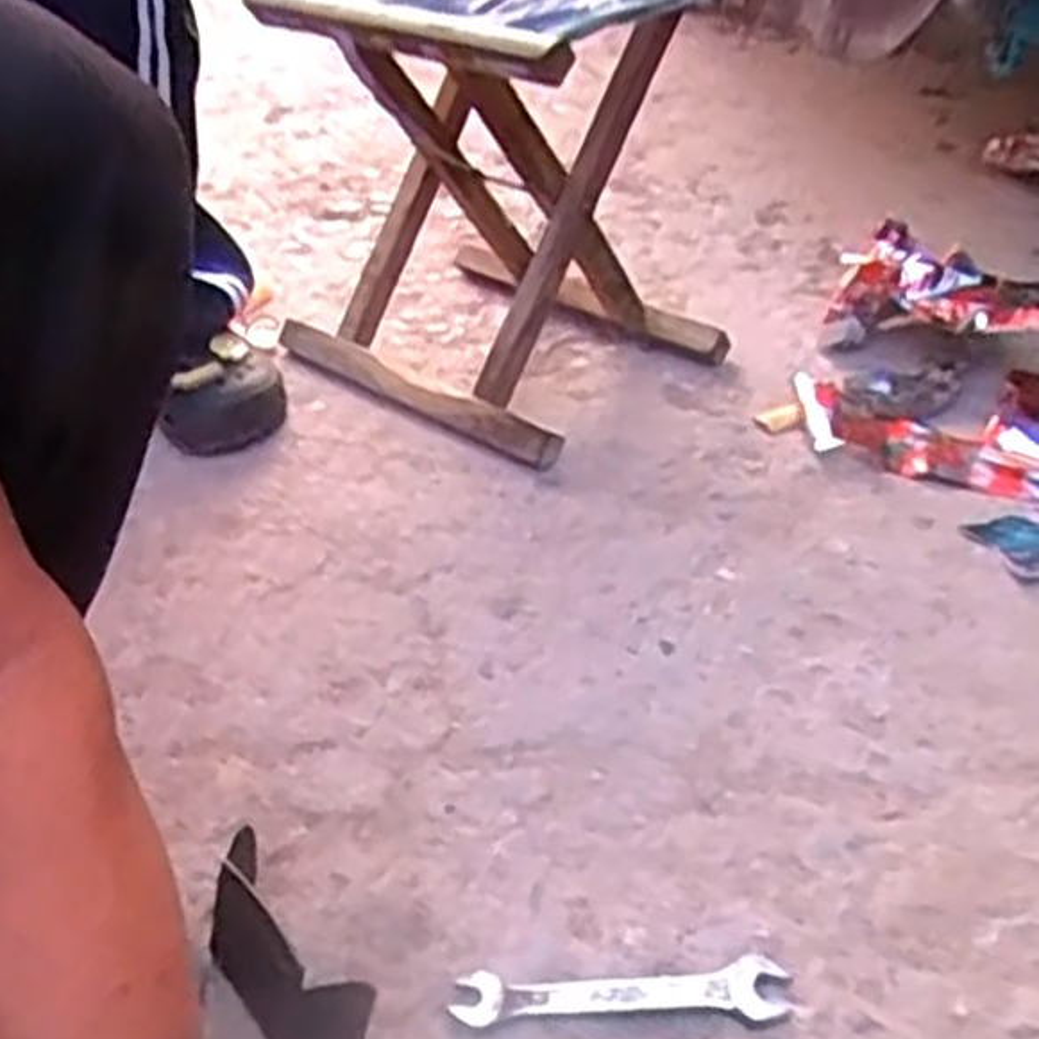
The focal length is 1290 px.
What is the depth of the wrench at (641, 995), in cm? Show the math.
Edge pixels: (454, 988), (790, 982)
Actual span across the view ≈ 15.5 cm
Span in the image = sqrt((790 - 454)^2 + (988 - 982)^2) = 336 px
Depth = focal length * actual span / span in the image = 1290 * 15.5 / 336 = 59.5 cm
